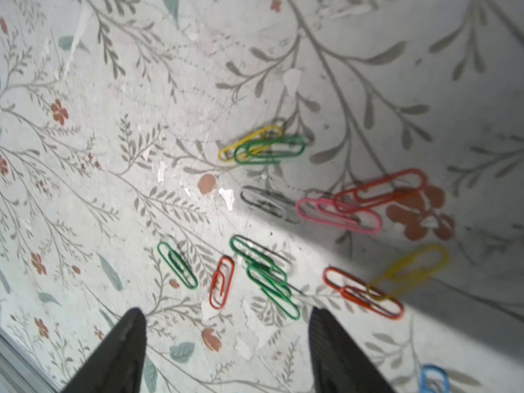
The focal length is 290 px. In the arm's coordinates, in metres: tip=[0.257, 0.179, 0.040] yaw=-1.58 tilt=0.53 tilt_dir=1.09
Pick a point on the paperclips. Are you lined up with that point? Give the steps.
Paperclips: at (267, 277)
Spot straight below the gripper: (270, 269)
Gap right in the image ≈ -0.001 m
Gap up in the image ≈ -0.004 m
Image right, in the arm's axes = (cos(yaw), sin(yaw)) = (cos(-1.58), sin(-1.58)) = (-0.009, -1.000)
Image up, in the arm's axes = (-sin(yaw), cos(yaw)) = (1.000, -0.009)
Move = gap right × image right + gap up × image up = -0.001 × (-0.009, -1.000) + (-0.004) × (1.000, -0.009) = (-0.004, 0.001) m
Target = tip + move = (0.257, 0.179) + (-0.004, 0.001) = (0.253, 0.180) m
Length of the move = √((-0.004)² + 0.001²) = 0.004 m
Lined up (within 0.02 m)? 0.004 < 0.02, so yes
